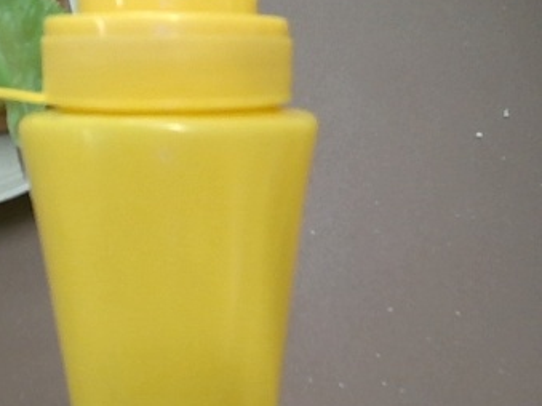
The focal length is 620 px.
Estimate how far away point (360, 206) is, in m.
0.310
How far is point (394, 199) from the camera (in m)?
0.310
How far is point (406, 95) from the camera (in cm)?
32.1
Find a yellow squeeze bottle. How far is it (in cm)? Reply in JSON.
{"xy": [167, 157], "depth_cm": 6.5}
